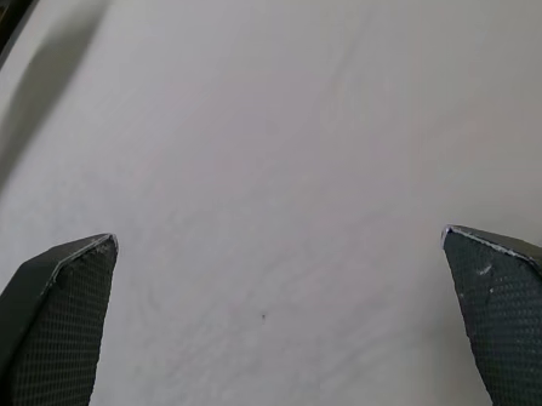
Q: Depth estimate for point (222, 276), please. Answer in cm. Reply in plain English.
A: Estimated at 16 cm.
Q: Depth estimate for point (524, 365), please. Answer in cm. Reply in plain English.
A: Estimated at 8 cm.
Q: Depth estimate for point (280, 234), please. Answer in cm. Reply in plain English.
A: Estimated at 15 cm.
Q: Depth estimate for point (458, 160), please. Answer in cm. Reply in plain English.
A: Estimated at 13 cm.
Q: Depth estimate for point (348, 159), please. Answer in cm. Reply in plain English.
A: Estimated at 15 cm.
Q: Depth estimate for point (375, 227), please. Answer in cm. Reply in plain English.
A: Estimated at 13 cm.
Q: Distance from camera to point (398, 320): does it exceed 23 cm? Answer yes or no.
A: no
